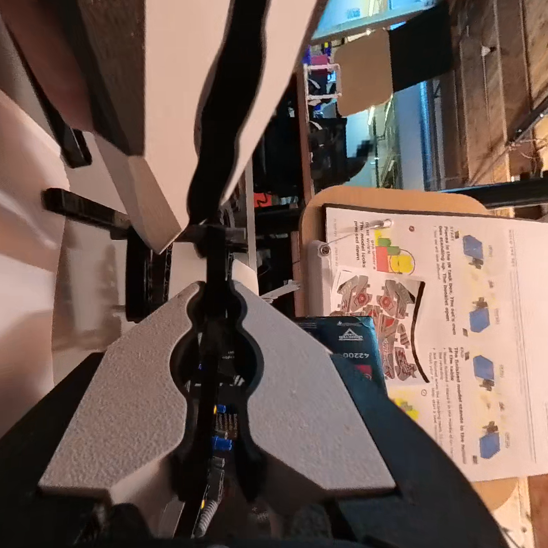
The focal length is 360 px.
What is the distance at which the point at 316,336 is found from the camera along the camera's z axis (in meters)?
0.288

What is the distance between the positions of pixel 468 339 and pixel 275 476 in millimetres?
411

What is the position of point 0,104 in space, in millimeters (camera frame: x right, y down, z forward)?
(-95, -58, 120)

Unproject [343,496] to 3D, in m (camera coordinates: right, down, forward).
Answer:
(0.012, 0.039, 0.061)

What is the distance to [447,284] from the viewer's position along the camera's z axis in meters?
0.426

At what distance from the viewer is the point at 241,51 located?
10.8 cm

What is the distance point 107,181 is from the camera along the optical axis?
0.183 m

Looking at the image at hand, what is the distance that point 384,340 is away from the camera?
0.383m

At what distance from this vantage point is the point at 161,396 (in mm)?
76

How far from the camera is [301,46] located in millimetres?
121

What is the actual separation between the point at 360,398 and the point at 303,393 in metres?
0.013

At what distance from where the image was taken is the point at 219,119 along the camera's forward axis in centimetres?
12.1

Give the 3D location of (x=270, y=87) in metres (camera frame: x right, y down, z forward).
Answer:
(-0.002, -0.055, 0.119)

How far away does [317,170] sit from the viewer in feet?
5.891
